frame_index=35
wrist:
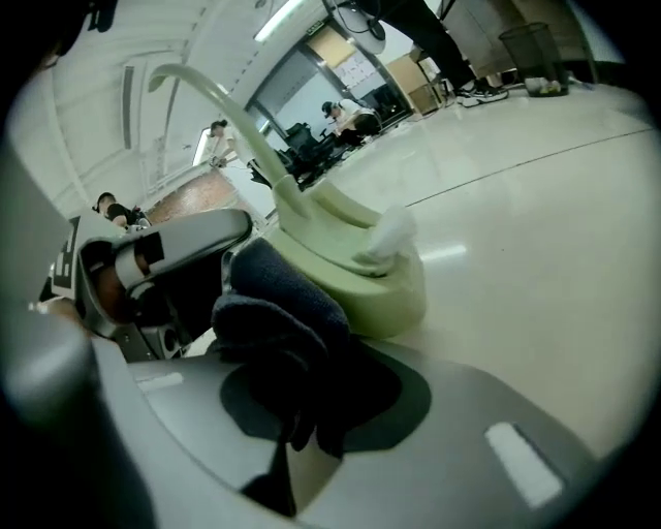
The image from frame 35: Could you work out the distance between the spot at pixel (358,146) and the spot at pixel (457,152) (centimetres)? 259.6 centimeters
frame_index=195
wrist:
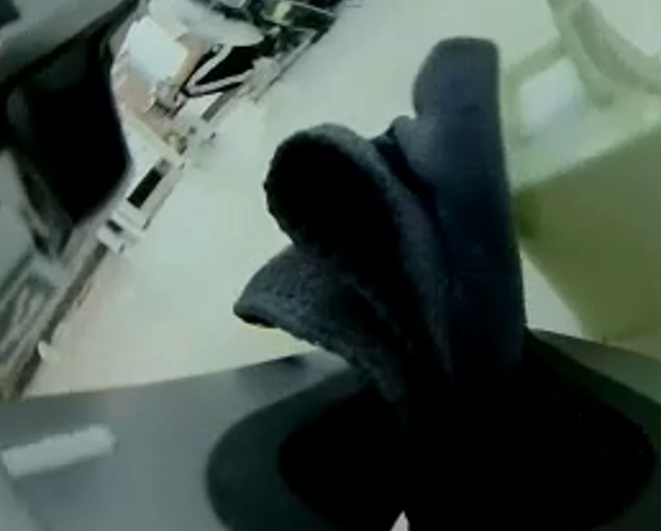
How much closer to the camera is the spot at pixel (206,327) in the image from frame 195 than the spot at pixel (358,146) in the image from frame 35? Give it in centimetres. 167.1 centimeters
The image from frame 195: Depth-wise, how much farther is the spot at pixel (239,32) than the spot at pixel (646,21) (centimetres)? 149.2 centimeters
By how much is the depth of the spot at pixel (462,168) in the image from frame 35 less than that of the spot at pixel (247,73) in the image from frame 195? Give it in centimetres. 169.2 centimeters
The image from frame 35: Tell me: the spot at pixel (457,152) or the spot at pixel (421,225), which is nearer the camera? the spot at pixel (421,225)
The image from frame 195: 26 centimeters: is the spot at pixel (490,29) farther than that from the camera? yes
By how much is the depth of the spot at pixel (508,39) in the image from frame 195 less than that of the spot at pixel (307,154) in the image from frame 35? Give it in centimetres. 197.4 centimeters
